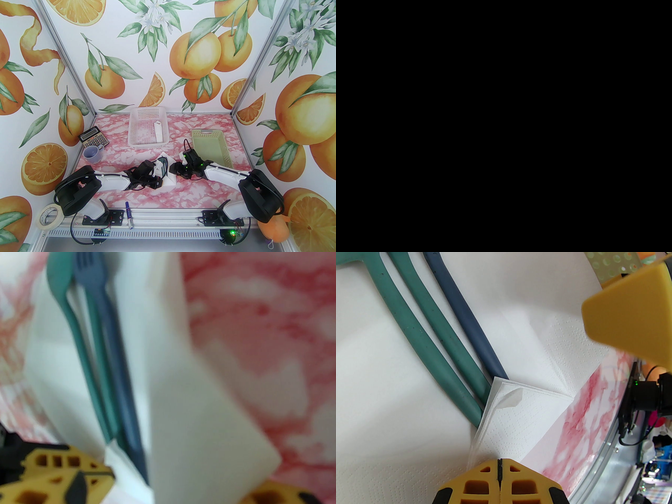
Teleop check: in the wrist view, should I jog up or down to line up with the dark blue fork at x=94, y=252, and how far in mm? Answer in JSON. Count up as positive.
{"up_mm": 81}
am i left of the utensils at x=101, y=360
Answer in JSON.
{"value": false}
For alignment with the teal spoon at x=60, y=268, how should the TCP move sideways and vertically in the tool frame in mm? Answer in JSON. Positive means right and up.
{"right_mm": -52, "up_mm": 74}
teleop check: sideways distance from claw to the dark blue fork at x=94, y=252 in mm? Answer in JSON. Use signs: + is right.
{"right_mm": -28}
